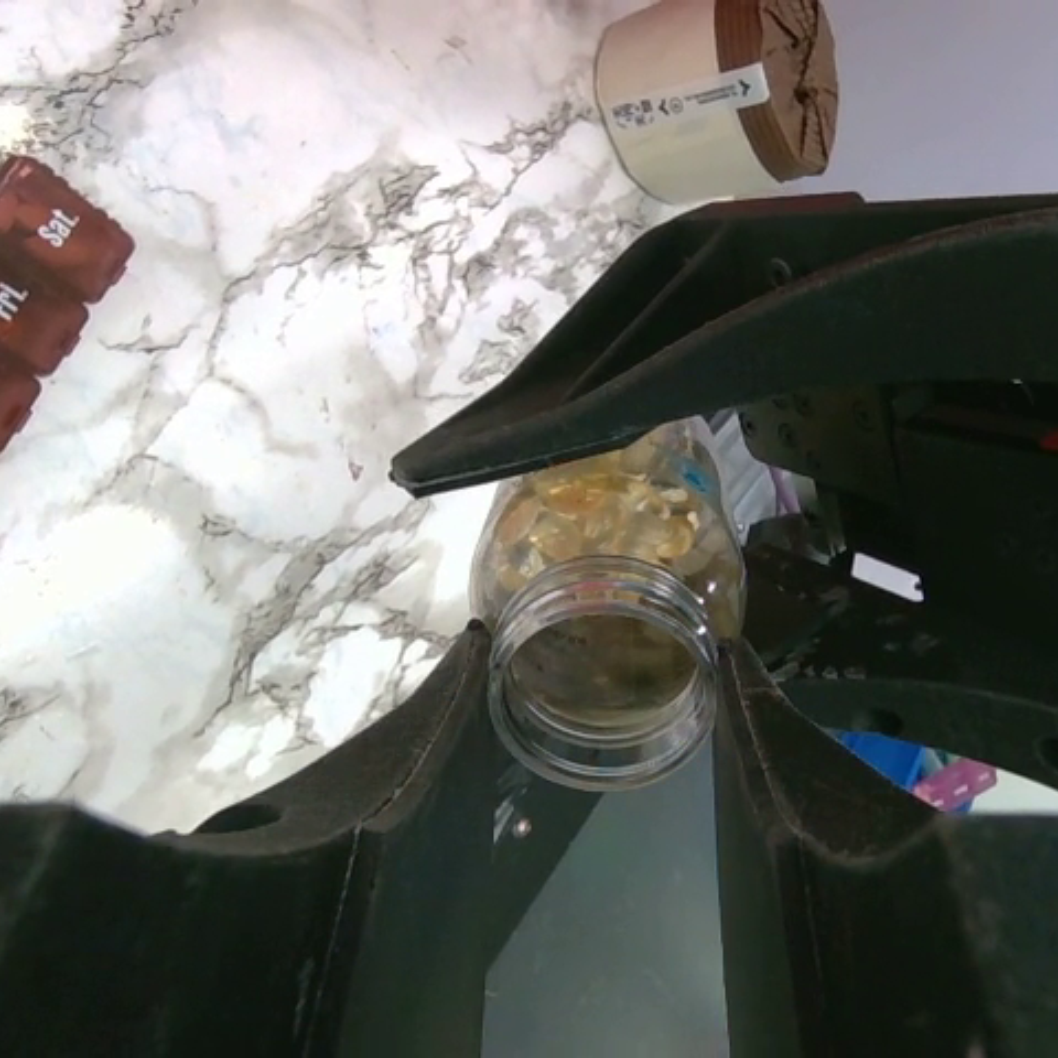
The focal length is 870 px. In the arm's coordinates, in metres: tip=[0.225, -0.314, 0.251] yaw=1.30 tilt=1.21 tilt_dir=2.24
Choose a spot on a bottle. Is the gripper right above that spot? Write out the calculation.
Bottle: at (607, 567)
Going straight down, the gripper lands at: (612, 648)
Error right in the image ≈ -0.011 m
Error up in the image ≈ 0.015 m
Image right, in the arm's axes = (cos(yaw), sin(yaw)) = (cos(1.30), sin(1.30)) = (0.267, 0.964)
Image up, in the arm's axes = (-sin(yaw), cos(yaw)) = (-0.964, 0.267)
Move = error right * image right + error up * image up = -0.011 * (0.267, 0.964) + 0.015 * (-0.964, 0.267) = (-0.017, -0.007) m
New position = tip + move = (0.225, -0.314) + (-0.017, -0.007) = (0.208, -0.321) m
Length of the move = sqrt((-0.017)^2 + (-0.007)^2) = 0.018 m
Lined up (within 0.02 m)? 0.018 < 0.02, so yes
